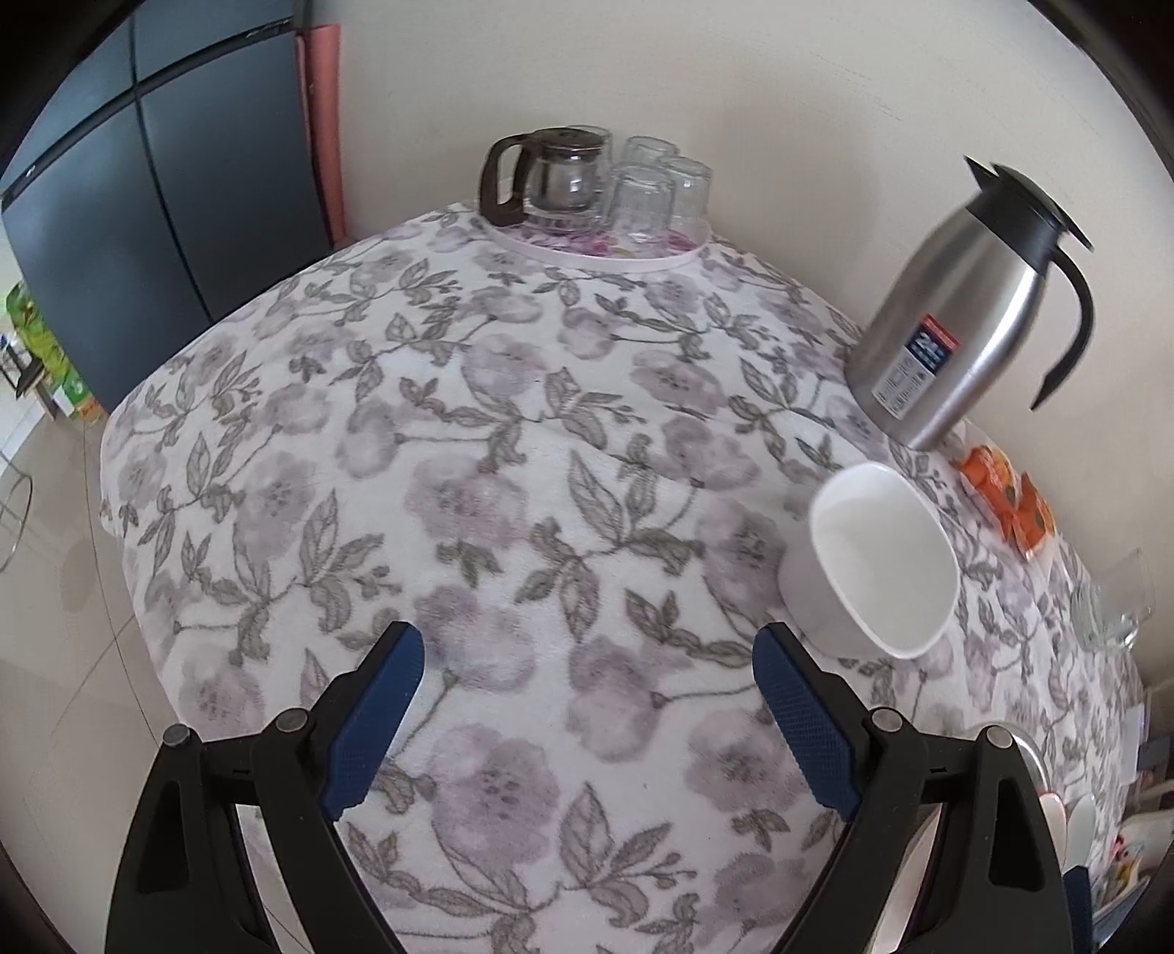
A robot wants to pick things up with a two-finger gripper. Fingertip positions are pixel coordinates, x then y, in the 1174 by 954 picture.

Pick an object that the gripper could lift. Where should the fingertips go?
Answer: [[880, 599], [926, 674]]

